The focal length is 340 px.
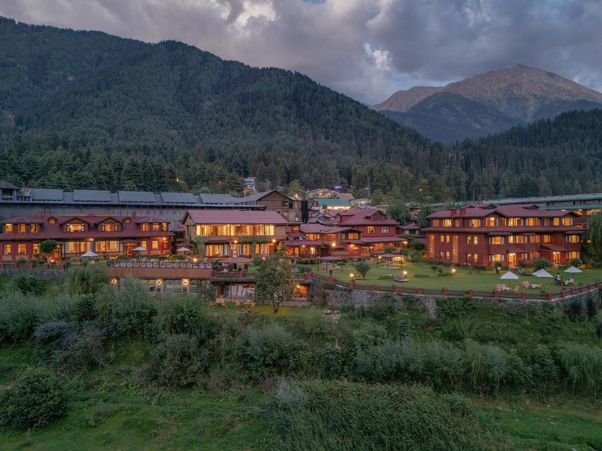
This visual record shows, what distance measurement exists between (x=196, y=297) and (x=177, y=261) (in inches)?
497

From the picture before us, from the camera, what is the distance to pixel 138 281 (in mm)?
27562

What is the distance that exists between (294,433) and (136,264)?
23.0 m

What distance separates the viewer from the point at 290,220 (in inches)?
2569

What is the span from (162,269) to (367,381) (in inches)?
817

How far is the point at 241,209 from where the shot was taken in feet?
217

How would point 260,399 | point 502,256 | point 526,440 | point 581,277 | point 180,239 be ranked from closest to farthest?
point 526,440 < point 260,399 < point 581,277 < point 502,256 < point 180,239

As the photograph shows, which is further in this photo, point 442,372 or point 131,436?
point 442,372

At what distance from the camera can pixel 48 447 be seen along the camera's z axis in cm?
1633

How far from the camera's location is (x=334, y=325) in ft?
83.4

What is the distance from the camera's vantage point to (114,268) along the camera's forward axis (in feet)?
103

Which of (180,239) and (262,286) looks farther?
(180,239)

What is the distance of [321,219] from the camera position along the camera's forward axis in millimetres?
70625

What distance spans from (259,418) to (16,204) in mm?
54576

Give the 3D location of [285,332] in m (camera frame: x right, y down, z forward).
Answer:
(-1.04, 7.36, 23.52)

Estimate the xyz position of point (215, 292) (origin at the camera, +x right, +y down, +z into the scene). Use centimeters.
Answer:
(-775, 610, 3098)

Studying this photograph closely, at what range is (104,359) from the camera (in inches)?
914

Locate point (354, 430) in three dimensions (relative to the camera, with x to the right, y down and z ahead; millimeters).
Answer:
(2478, 9585, 15992)

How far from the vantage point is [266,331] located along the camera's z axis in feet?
75.2

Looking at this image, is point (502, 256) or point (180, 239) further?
point (180, 239)

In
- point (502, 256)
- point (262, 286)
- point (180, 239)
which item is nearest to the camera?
point (262, 286)

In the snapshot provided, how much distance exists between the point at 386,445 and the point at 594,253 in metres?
41.0

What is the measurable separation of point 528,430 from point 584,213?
52.6 m
